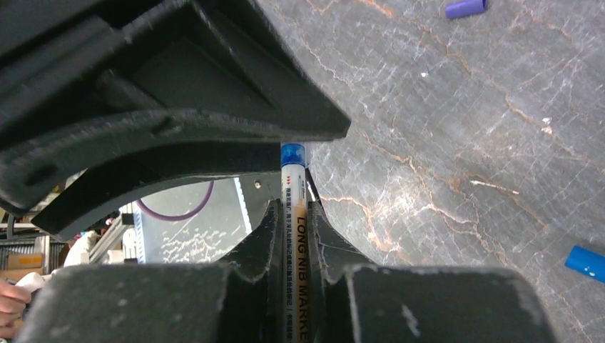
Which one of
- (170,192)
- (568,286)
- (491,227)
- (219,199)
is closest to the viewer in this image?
(568,286)

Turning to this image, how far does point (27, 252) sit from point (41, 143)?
379.0cm

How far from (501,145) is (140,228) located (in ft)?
2.257

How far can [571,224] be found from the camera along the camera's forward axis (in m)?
0.206

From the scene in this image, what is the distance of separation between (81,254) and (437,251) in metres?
0.914

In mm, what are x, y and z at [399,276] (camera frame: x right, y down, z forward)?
(11, 11, 33)

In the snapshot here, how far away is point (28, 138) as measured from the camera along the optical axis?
0.243 ft

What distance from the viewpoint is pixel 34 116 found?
73 millimetres

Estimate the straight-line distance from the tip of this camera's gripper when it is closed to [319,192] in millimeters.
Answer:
207

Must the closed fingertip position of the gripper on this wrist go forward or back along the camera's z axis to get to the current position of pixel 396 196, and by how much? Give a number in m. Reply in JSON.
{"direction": "forward", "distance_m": 0.143}

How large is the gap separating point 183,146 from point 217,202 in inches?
14.11

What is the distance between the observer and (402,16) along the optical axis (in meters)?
0.311

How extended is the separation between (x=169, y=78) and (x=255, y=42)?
4.3 centimetres

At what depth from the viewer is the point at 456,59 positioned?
270 millimetres

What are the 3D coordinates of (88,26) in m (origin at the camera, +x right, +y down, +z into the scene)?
(-0.058, -0.040, 0.084)

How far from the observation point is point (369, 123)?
322mm

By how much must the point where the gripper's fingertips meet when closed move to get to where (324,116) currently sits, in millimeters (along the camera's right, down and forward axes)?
(12, -41, -16)

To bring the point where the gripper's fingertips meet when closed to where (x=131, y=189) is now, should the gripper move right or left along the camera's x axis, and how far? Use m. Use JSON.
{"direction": "left", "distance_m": 0.070}

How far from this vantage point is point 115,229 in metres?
0.717

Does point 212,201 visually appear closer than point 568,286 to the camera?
No

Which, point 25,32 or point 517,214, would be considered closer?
point 25,32

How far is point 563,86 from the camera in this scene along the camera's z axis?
21.7cm

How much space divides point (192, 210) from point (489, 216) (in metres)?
0.451

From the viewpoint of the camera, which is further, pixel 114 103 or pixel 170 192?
pixel 170 192

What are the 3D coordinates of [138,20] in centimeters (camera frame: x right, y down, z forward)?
(-4.7, -4.4, 8.9)

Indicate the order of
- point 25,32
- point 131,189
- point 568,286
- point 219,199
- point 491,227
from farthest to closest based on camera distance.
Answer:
point 219,199
point 491,227
point 568,286
point 131,189
point 25,32

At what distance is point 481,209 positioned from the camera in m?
0.243
